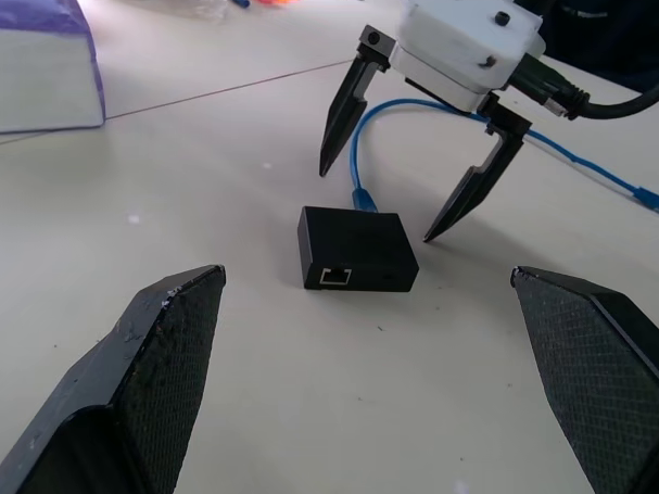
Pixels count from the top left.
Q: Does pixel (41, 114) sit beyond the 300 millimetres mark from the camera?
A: No
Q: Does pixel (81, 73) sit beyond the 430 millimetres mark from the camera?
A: No
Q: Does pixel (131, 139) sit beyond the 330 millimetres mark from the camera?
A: No
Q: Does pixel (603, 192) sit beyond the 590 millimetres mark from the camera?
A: No
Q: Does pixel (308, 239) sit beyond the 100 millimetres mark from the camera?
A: Yes
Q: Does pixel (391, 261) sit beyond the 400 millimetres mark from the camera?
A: No
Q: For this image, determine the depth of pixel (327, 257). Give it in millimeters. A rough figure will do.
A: About 185 millimetres
